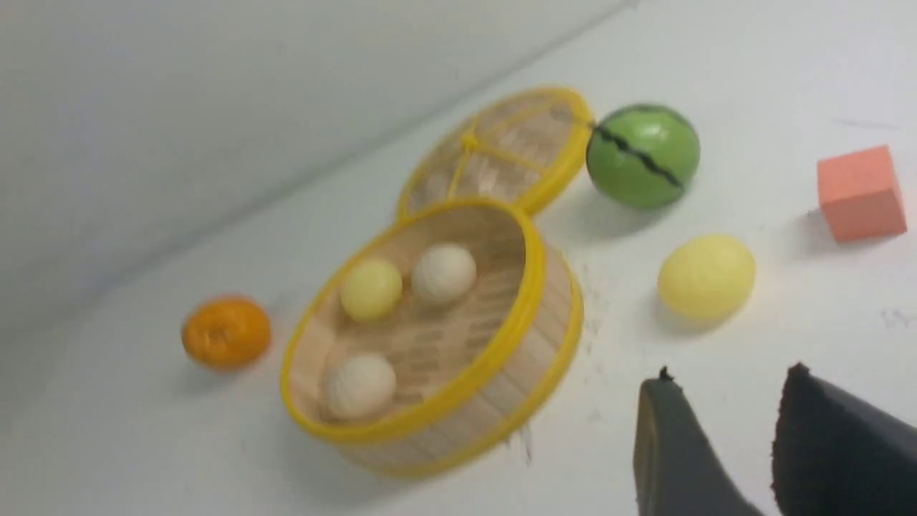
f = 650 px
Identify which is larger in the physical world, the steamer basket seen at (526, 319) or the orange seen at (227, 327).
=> The steamer basket.
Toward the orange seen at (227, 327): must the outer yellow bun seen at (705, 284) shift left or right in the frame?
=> Left.
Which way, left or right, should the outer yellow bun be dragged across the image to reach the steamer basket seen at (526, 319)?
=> Left.
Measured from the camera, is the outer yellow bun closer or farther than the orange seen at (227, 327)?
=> Closer.
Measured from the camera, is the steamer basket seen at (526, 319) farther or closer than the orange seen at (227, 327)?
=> Closer.
